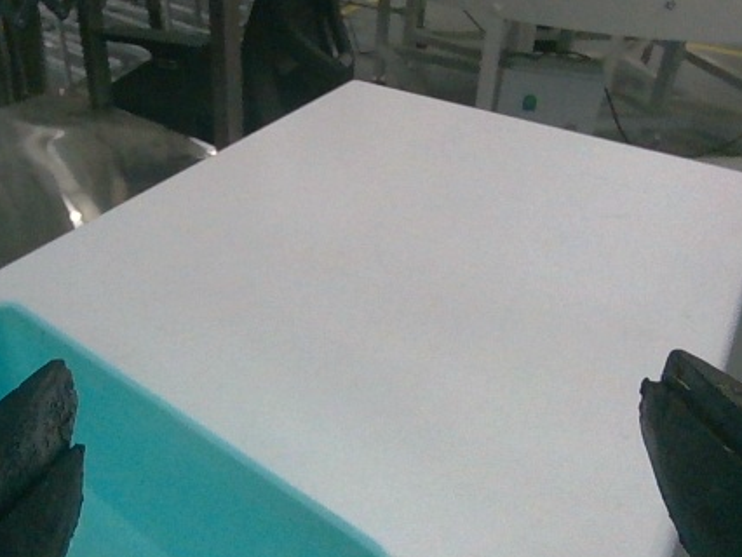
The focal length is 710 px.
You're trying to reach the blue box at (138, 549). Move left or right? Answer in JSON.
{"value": "left"}

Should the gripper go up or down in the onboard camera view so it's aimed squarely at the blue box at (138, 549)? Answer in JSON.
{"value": "down"}

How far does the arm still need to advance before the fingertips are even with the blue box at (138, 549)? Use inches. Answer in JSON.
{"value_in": 5.4}

